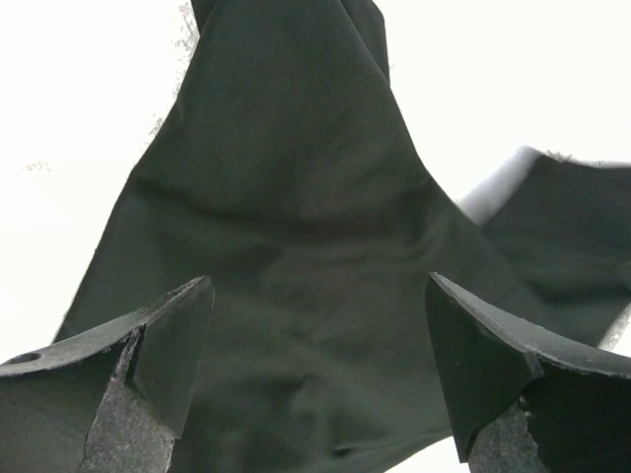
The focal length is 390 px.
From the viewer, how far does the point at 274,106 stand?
0.208 meters

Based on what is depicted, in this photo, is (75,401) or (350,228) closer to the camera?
(75,401)

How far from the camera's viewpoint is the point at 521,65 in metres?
0.262

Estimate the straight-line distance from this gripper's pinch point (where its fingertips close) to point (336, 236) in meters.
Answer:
0.087

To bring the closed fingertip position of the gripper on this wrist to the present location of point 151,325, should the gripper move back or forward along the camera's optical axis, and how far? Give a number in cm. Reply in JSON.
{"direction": "back", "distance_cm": 5.3}

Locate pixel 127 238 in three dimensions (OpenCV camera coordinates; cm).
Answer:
(-10.0, 0.0, 19.8)

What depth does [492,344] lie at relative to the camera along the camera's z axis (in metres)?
0.092

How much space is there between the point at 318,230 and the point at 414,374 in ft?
0.415

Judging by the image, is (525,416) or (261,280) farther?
(261,280)

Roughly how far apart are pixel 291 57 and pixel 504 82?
5.95 inches

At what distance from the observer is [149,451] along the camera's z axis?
3.75 inches

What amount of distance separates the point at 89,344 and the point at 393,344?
210 millimetres

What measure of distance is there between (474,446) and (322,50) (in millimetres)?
193

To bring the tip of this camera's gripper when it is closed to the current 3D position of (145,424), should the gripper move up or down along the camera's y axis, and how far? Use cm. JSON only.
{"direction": "down", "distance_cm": 2.7}

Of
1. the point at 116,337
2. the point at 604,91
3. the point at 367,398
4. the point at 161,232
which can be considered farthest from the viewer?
the point at 604,91

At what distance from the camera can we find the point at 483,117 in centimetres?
25.9

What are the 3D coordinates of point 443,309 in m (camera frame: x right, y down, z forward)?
(0.041, 0.024, 0.129)

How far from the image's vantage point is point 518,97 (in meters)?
0.265

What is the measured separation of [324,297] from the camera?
241mm

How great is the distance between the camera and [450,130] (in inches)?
9.90

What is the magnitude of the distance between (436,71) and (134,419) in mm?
242

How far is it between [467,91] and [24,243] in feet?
0.877

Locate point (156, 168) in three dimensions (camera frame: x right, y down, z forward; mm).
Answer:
(-84, -35, 197)

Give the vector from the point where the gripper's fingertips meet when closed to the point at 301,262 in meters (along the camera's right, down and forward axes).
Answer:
(-0.010, -0.004, 0.080)

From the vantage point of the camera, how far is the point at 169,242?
0.205m

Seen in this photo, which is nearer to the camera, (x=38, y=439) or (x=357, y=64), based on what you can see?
(x=38, y=439)

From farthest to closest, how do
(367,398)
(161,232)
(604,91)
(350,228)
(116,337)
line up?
(604,91) → (367,398) → (350,228) → (161,232) → (116,337)
